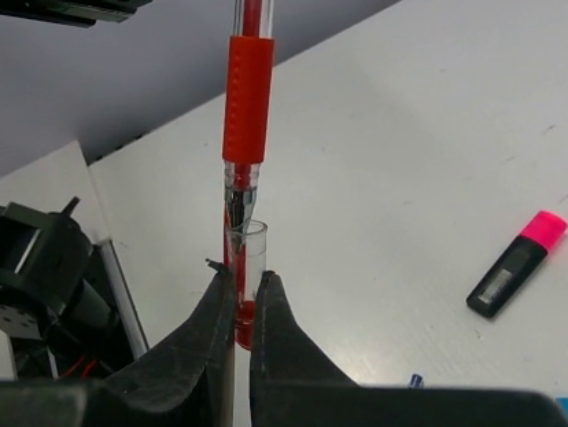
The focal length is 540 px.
<question>Is it the case that point x=377, y=87 is closer to the camera than the pink highlighter at x=517, y=264? Format: JSON</question>
<answer>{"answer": false}</answer>
<question>how much deeper in the frame is point x=100, y=287 than point x=131, y=372
I need it in centimeters. Roughly is fine. Format: JSON</question>
<answer>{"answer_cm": 45}</answer>
<question>From the camera, how far is the red pen at x=249, y=98? I need it in centimeters. Roughly is fine. Format: JSON</question>
<answer>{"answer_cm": 13}</answer>
<question>Determine whether point x=131, y=220 is positioned farther from the camera than point x=398, y=224. Format: JSON</question>
<answer>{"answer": true}</answer>
<question>Please verify whether the lens is less than 100 centimeters from point x=471, y=221. Format: JSON</question>
<answer>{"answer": true}</answer>
<question>What's the depth to point x=148, y=283? I need it in centimeters. Roughly is fine. Format: JSON</question>
<answer>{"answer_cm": 52}</answer>
<question>Let me check the distance from the red pen at x=249, y=98 to the pink highlighter at x=517, y=264. I need it in centimeters. Roughly is fine. Format: JSON</question>
<answer>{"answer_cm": 36}</answer>
